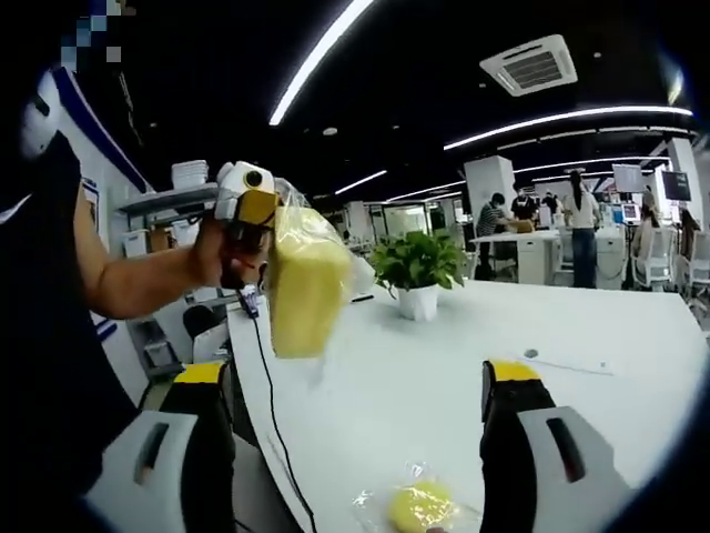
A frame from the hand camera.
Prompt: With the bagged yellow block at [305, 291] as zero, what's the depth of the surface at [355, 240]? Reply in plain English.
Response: The range offset of the surface at [355, 240] beyond the bagged yellow block at [305, 291] is 231.9 inches.

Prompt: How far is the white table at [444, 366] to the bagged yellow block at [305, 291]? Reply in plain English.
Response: The real-world distance between the white table at [444, 366] and the bagged yellow block at [305, 291] is approximately 20.4 inches.

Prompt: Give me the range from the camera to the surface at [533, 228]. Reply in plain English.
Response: The surface at [533, 228] appears at a camera distance of 116.8 inches.

